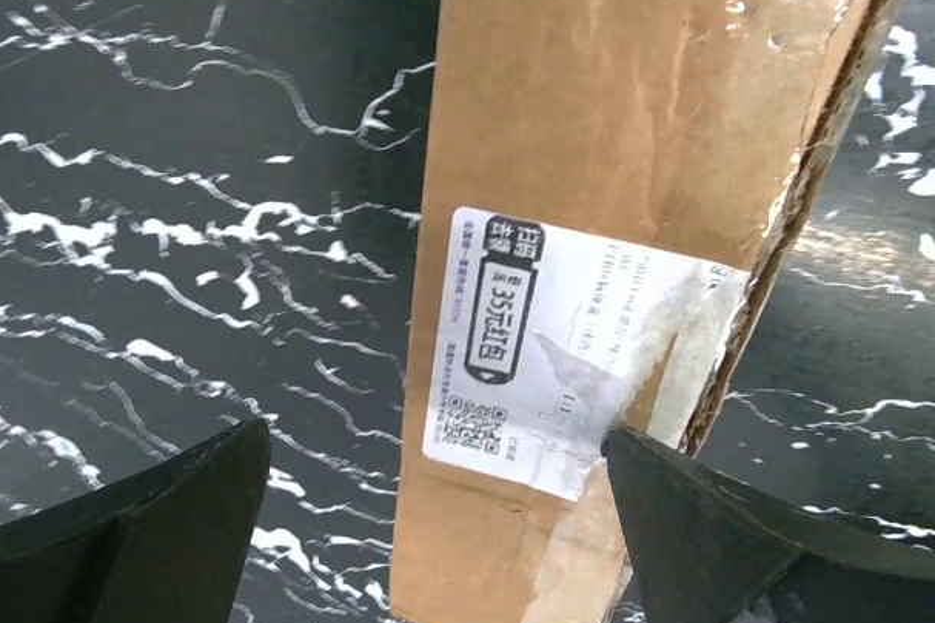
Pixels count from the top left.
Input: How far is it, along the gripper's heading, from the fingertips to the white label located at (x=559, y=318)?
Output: About 0.5 inches.
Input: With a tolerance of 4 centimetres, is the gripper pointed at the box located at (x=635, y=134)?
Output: No.
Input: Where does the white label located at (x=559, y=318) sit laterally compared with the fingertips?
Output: Right 1.1 inches.
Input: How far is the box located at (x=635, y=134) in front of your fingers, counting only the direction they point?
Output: About 0.9 inches.
